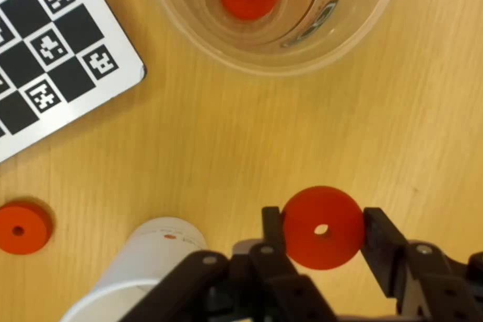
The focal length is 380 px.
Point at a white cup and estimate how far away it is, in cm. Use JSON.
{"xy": [167, 238], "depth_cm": 23.0}
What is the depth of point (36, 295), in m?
0.28
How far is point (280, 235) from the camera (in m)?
0.14
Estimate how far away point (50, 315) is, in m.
0.28
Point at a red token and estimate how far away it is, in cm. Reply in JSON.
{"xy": [21, 223], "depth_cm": 25.0}
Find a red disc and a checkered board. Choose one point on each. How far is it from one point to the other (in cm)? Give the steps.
Red disc: at (322, 217), depth ≈ 16.4 cm
Checkered board: at (46, 35), depth ≈ 21.3 cm
Gap in the image plane ≈ 17.4 cm
Depth gap = 21.3 - 16.4 = 4.9 cm
Distance = sqrt(gap in the image plane^2 + depth gap^2) = sqrt(17.4^2 + 4.9^2) = 18.1 cm
